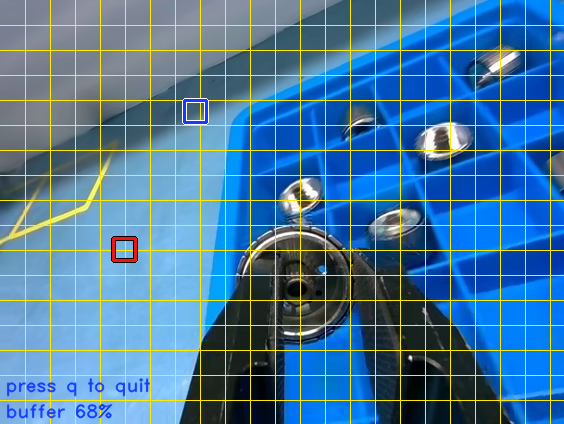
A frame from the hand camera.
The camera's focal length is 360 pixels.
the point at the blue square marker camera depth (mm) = 506
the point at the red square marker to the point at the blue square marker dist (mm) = 233
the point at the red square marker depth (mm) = 364
